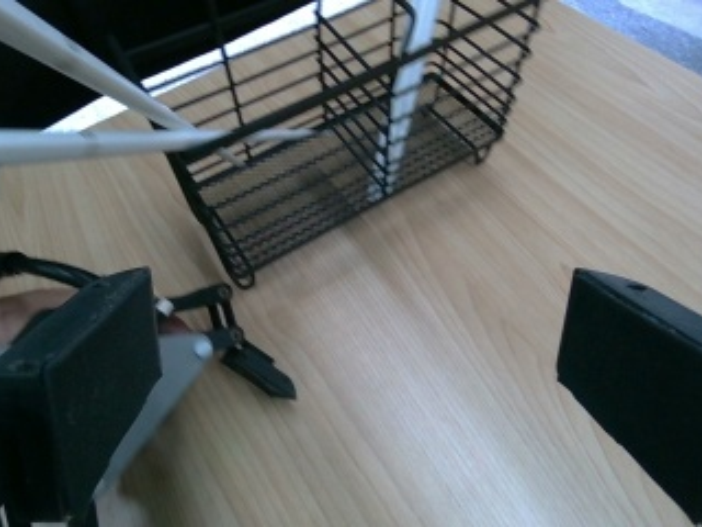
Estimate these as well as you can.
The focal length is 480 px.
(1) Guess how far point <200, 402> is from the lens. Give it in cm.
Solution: Roughly 26 cm
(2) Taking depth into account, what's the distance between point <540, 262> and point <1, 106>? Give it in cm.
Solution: Roughly 115 cm
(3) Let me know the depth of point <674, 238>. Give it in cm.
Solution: Roughly 31 cm
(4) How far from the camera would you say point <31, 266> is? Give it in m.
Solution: Roughly 0.18 m
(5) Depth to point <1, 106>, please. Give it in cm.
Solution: Roughly 97 cm
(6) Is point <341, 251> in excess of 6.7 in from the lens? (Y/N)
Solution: Y
